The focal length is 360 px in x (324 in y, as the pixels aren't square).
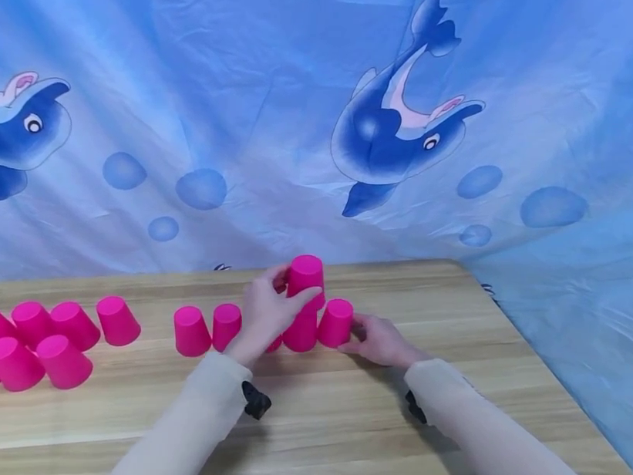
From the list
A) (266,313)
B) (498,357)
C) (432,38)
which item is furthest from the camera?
(498,357)

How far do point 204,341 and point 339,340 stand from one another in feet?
0.750

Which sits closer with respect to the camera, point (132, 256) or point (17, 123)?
point (17, 123)

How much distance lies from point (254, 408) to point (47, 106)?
538 mm

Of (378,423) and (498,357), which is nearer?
(378,423)

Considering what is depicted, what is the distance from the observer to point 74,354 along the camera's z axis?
49.2cm

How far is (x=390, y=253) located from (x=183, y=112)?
0.516m

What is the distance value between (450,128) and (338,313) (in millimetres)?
370

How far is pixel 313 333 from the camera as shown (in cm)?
59.3

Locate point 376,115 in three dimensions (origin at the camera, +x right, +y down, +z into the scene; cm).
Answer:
(8.5, -20.0, 55.8)

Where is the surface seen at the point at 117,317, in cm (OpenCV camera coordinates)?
(-32.4, 14.5, 54.0)

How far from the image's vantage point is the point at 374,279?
781mm

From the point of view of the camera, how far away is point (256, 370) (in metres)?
0.552

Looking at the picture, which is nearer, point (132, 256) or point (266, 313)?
point (266, 313)

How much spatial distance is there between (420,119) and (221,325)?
0.471 m

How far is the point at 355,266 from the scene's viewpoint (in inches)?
32.64

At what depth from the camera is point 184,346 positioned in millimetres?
551

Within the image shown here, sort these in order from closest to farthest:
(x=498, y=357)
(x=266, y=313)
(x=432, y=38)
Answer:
(x=266, y=313), (x=432, y=38), (x=498, y=357)

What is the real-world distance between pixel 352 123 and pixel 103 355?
1.887ft

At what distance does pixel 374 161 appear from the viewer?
0.616 metres

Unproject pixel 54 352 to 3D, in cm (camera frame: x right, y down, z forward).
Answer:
(-37.3, 18.3, 45.7)

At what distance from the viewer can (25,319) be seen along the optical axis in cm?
49.6

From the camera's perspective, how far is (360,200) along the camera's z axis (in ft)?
2.156
